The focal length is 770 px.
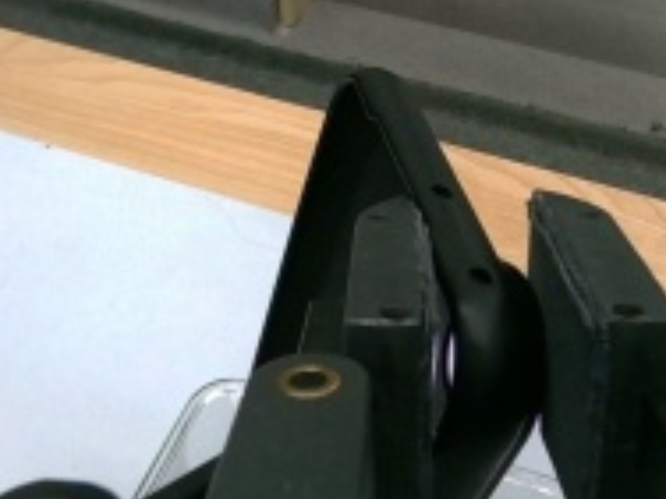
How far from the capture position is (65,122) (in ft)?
1.350

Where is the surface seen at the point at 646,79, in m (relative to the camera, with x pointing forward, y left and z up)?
(1.484, -0.634, 0.344)

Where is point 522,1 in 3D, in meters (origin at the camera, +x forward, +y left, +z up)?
(1.666, -0.426, 0.556)

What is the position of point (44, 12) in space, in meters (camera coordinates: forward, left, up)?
(1.593, 0.580, 0.483)

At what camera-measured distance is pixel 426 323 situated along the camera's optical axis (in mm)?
79

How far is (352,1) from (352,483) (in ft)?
5.526

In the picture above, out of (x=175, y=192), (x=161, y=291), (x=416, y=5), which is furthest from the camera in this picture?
(x=416, y=5)

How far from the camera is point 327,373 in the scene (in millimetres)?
73

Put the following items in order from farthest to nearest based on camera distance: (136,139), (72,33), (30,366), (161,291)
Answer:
1. (72,33)
2. (136,139)
3. (161,291)
4. (30,366)

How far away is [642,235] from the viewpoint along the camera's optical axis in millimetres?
357

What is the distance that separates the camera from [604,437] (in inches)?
3.01

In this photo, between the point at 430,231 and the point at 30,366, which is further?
the point at 30,366

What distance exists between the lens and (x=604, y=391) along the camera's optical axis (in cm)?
7.5

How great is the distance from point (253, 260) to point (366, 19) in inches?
54.35

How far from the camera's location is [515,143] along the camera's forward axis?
135.7 centimetres

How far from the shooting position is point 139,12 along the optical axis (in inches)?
62.89

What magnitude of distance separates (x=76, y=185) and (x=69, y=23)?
4.454 ft

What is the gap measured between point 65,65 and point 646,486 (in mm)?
428

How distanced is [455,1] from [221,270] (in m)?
1.485

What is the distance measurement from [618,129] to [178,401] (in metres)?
1.282

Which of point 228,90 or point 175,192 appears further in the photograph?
point 228,90

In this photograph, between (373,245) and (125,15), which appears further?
(125,15)

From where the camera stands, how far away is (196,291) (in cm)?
31.2
